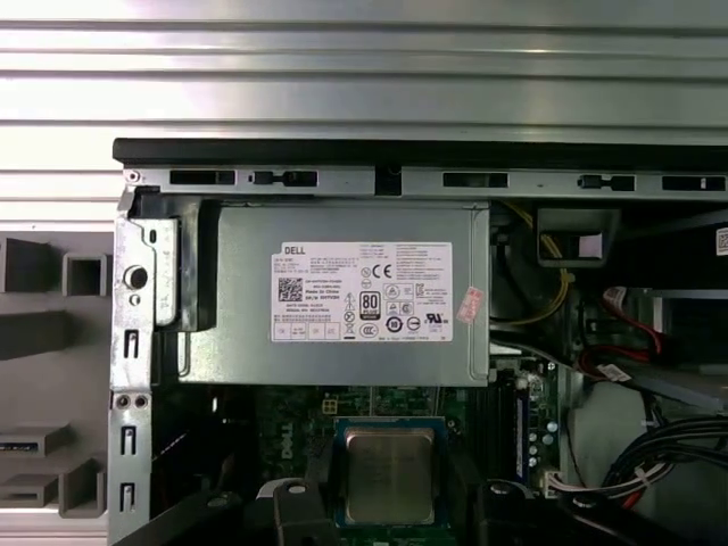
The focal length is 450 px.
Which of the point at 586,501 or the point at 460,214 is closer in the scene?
the point at 586,501

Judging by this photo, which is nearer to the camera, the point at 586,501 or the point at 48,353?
the point at 586,501

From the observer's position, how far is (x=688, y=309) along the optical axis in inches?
13.27

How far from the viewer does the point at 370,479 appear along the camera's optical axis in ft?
0.485

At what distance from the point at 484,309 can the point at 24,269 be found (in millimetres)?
322

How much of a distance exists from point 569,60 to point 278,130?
23.9 cm

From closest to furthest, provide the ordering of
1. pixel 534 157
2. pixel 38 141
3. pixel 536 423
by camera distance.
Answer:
pixel 534 157, pixel 536 423, pixel 38 141

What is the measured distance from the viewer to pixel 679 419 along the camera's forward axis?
0.287m

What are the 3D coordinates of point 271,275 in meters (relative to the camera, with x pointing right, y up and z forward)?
(-0.040, 0.001, 0.192)

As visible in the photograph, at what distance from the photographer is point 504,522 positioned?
0.309 feet

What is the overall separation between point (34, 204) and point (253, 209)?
0.876ft

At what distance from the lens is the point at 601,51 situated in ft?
1.168

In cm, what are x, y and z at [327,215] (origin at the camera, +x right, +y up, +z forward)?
(-1.6, 2.7, 19.2)

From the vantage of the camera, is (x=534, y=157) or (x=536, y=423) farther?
(x=536, y=423)

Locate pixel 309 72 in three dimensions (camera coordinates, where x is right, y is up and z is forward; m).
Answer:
(-0.043, 0.163, 0.354)

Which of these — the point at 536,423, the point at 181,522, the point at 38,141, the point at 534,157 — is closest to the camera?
the point at 181,522

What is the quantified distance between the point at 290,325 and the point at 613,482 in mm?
239

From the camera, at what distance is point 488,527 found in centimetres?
9.4

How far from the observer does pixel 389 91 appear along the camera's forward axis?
354mm

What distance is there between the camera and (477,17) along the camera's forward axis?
1.169ft

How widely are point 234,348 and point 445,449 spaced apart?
98 millimetres

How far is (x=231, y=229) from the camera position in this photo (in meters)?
0.192

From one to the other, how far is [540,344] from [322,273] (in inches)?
8.28
